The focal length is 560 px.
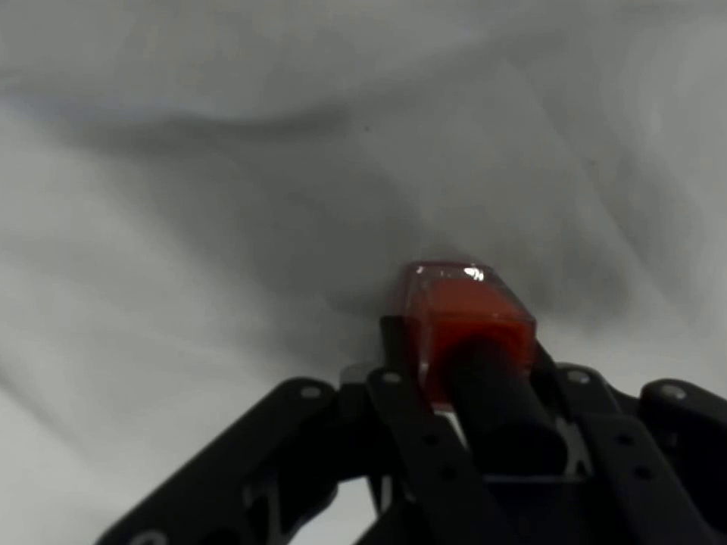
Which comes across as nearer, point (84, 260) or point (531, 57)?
point (531, 57)

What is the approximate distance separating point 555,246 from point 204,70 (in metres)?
0.114

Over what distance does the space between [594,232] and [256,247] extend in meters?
0.102

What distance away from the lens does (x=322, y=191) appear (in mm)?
166

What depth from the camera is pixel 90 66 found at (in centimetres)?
15.6

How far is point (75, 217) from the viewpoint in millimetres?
171

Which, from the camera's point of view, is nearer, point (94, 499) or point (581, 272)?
point (581, 272)

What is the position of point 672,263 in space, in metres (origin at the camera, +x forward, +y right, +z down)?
(0.169, 0.093, -0.003)

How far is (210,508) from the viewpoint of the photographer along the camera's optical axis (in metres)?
0.086

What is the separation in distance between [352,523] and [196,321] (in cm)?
9.7

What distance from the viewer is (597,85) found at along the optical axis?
15.3cm

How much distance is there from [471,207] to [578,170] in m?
0.032

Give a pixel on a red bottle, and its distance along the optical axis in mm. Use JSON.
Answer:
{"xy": [469, 303], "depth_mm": 142}

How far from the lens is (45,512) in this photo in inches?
8.37

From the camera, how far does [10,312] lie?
0.602 feet

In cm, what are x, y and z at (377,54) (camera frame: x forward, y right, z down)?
(15.2, 0.4, -6.0)

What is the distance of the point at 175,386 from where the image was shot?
0.191 metres

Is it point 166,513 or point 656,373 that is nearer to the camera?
point 166,513
